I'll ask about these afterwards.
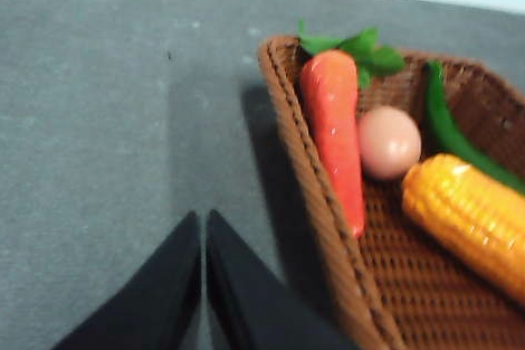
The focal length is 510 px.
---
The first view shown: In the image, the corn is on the right.
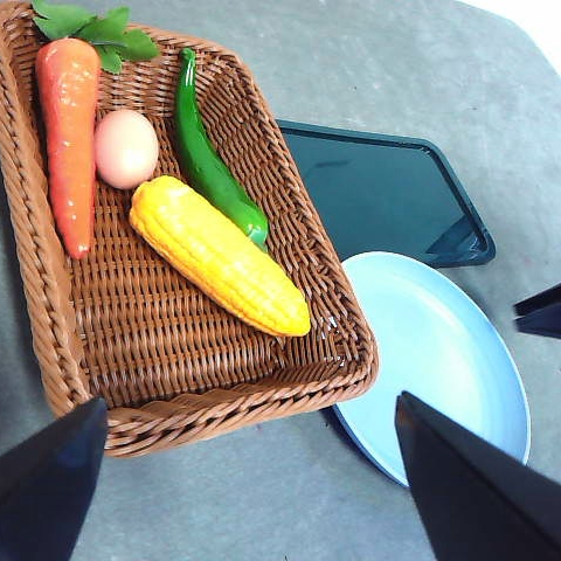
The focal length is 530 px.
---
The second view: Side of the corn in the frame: left.
